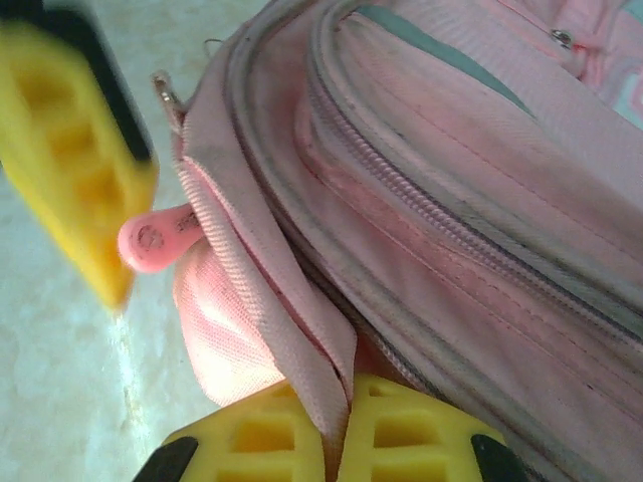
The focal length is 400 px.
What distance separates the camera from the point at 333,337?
77mm

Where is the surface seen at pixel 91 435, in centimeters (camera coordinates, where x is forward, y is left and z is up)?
(24.1, 14.2, -11.7)

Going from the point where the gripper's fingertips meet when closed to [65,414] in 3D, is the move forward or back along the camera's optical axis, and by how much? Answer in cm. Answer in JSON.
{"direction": "forward", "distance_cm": 15.3}

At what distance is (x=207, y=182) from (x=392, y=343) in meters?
0.054

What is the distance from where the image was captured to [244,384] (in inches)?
3.89

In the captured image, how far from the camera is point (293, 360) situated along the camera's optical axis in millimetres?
73

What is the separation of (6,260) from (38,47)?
26.6 centimetres

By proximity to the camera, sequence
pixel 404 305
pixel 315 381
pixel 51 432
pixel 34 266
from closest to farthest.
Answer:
pixel 315 381 → pixel 404 305 → pixel 51 432 → pixel 34 266

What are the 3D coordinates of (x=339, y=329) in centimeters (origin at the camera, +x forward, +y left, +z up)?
(8.0, -0.4, -1.7)

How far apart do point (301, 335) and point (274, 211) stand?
0.104 feet

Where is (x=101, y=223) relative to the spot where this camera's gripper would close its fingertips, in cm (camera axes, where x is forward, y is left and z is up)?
(0.1, 5.3, 4.1)

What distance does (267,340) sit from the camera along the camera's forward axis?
7.6 cm

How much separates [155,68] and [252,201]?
32.7 cm

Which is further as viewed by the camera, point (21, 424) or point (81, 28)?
point (21, 424)

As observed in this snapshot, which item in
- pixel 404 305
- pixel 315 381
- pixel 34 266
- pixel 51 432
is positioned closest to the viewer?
pixel 315 381

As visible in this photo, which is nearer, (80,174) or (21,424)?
(80,174)

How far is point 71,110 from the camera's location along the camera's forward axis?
0.294 feet

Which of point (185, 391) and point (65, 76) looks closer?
point (65, 76)

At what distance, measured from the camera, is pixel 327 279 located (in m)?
0.092

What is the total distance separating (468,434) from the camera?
0.064m

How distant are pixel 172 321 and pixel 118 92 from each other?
198mm

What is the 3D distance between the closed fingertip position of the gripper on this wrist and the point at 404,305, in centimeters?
2.8

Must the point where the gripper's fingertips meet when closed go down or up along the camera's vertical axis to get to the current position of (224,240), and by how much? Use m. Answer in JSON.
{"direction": "up", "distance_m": 0.036}

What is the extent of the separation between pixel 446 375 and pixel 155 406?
22.0cm

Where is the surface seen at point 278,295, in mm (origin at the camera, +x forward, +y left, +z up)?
(80, 9, -10)

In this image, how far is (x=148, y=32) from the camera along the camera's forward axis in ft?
1.194

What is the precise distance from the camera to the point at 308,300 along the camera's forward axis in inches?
3.14
